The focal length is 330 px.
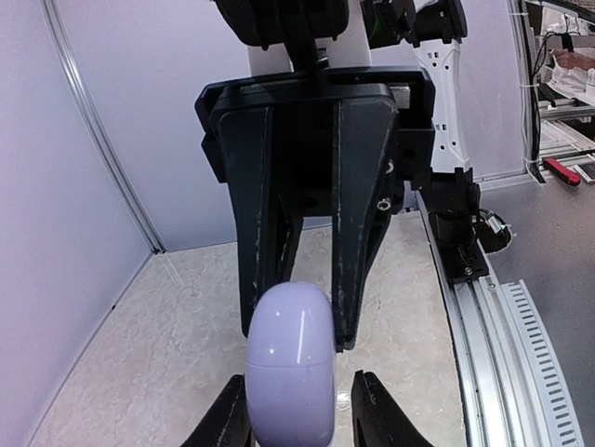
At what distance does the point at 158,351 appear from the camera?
0.525 metres

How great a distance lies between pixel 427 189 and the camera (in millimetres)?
471

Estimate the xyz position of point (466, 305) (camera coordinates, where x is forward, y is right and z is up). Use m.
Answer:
(0.416, 0.238, -0.116)

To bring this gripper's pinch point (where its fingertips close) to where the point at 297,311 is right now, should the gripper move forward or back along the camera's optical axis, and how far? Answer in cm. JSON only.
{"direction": "back", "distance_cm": 1.9}

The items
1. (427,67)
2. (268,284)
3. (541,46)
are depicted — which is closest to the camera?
(268,284)

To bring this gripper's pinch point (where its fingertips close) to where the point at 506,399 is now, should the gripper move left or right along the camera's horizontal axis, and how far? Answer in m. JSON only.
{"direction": "right", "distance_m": 0.232}

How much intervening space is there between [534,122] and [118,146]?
1.019 m

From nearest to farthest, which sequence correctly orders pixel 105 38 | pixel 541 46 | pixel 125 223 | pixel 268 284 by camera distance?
pixel 268 284 → pixel 541 46 → pixel 105 38 → pixel 125 223

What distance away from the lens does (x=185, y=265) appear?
75.2 centimetres

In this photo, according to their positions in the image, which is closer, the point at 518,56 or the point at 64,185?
the point at 518,56

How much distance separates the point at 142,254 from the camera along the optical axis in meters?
0.877

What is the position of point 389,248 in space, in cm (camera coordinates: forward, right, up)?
(58.5, 16.5, -4.4)

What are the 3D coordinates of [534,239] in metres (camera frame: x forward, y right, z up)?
(0.464, 0.404, -0.027)

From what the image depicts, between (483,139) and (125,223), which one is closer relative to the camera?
(483,139)

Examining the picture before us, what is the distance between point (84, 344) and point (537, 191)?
1048 millimetres

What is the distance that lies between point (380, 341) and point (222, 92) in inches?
15.39

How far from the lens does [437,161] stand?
0.449 metres

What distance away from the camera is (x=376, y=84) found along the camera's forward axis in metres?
0.110

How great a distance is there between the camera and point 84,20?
1.941 ft

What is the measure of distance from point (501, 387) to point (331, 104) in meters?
0.368

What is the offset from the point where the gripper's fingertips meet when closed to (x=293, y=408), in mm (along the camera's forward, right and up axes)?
(-29, -2, 10)

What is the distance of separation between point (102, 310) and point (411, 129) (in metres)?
0.815

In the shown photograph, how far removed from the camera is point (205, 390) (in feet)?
1.409

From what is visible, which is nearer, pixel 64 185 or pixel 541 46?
pixel 541 46

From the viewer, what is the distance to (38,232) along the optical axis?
0.556 metres

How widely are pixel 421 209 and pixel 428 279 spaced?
21.5 cm

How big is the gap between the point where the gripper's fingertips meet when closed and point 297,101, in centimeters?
9.7
